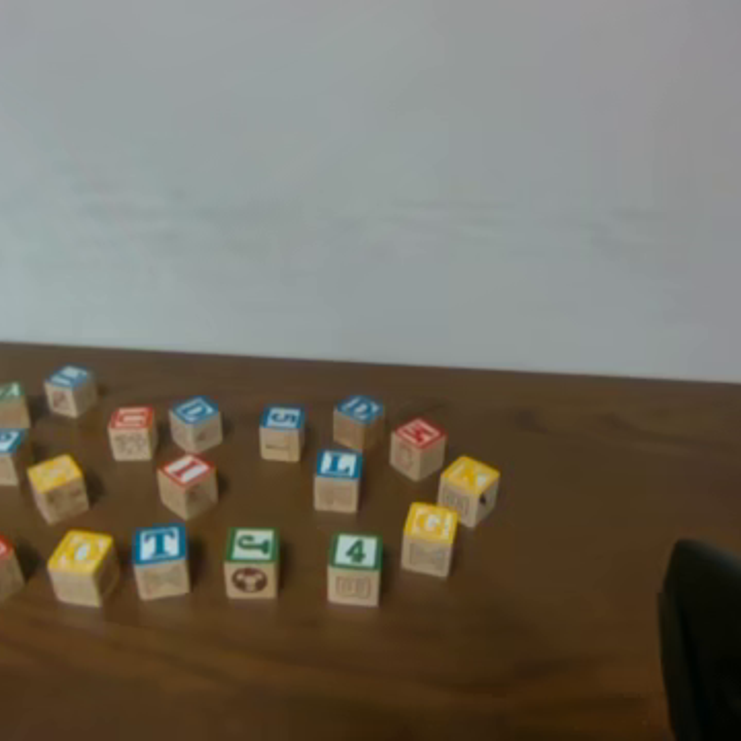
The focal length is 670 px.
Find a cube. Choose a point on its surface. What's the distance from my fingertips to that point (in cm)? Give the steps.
Where the fingertips would meet: pixel (308, 612), depth ~ 9.5 cm
Cube: pixel (470, 480), depth ~ 44.8 cm
Ahead = object depth - fingertip depth = 44.8 - 9.5 = 35.3 cm
Right of the fingertips ~ 10.8 cm
Down from the fingertips ~ 4.1 cm
Straight-line distance = sqrt(ahead**2 + right**2 + down**2) = sqrt(35.3**2 + 10.8**2 + 4.1**2) = 37.1 cm
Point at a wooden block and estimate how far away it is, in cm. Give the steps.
Position in the image: (186, 476)
Edge pixels: (175, 460), (201, 511)
Size in pixels = sqrt((201 - 175)**2 + (511 - 460)**2) = 57 px
Real size ~ 4.0 cm
Distance from the camera = focal length * real size / size in pixels = 670 * 4.0 / 57 = 47.0 cm
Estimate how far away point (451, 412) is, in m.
0.573
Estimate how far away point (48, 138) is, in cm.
57.9
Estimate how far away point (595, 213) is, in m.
0.552
